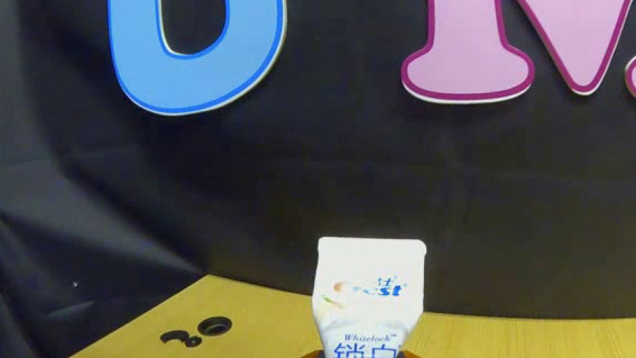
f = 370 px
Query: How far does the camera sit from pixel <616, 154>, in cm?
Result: 26.0
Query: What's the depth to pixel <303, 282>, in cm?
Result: 53.8
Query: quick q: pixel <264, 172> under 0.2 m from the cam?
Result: No.
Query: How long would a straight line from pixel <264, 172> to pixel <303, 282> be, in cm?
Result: 21.5
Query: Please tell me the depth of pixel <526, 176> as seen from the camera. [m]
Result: 0.314
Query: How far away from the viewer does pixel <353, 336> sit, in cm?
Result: 12.2
